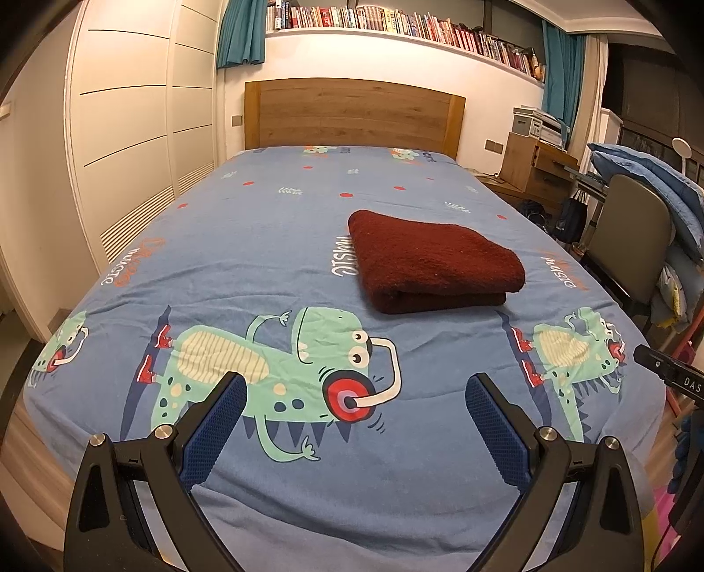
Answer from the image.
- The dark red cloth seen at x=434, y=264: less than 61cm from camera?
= Yes.
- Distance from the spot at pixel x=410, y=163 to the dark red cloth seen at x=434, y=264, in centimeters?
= 123.7
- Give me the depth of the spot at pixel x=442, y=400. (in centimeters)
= 29.3
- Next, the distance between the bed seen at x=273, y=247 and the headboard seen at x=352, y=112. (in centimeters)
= 155.3
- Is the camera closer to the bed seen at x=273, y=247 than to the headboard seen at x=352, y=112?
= Yes.
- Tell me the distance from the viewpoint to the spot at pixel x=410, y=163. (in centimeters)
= 137.5
